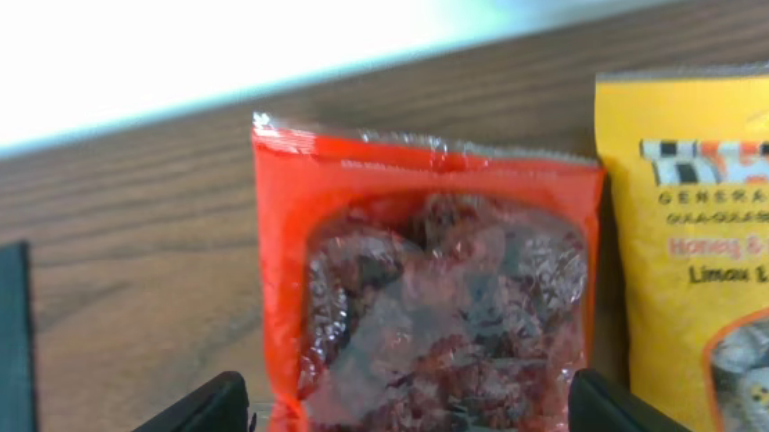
Query: how much to move the arm left or right and up or down so it lines up with the yellow bag located at (x=722, y=139)
[mm]
Result: right by 97 millimeters / up by 43 millimeters
Query: Forward gap along the approach axis between gripper tips and the yellow bag located at (x=722, y=139) in mm?
Result: 66 millimeters
